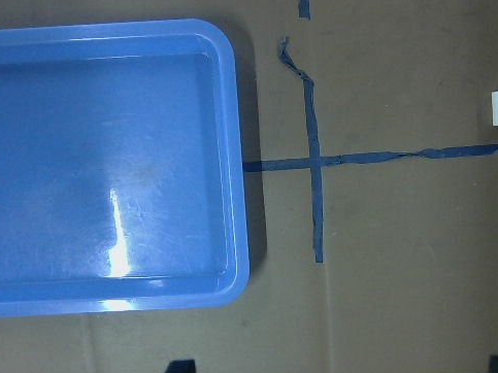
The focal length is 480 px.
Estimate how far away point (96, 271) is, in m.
0.48
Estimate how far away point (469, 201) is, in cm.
46.8
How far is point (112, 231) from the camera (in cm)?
47.5
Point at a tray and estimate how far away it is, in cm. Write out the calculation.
Position in the image: (96, 155)
Edge pixels: (97, 24), (112, 311)
Apparent size = sqrt((112 - 97)^2 + (311 - 24)^2) = 287 px
True size: about 26.5 cm
Distance = focal length * true size / apparent size = 480 * 26.5 / 287 = 44.3 cm
